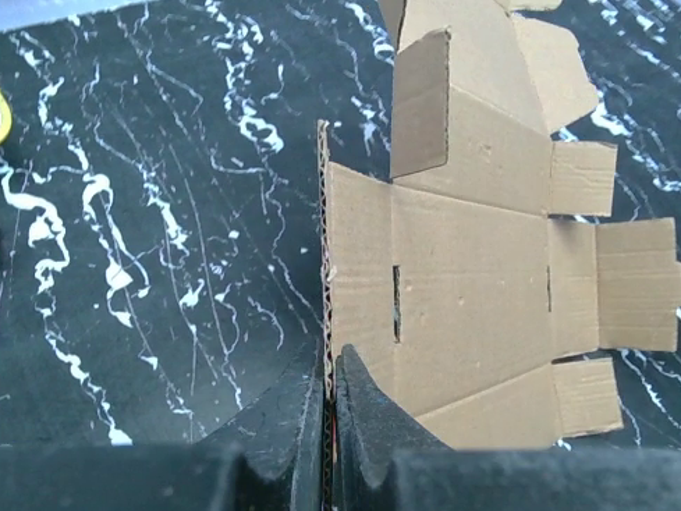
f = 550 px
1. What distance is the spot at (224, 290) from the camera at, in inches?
about 13.8 in
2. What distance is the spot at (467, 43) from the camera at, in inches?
about 10.5 in
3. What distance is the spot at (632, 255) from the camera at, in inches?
about 13.8 in
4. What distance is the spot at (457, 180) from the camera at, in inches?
about 9.6 in
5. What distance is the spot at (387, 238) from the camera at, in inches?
about 7.7 in
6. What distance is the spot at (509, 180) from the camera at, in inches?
about 11.3 in
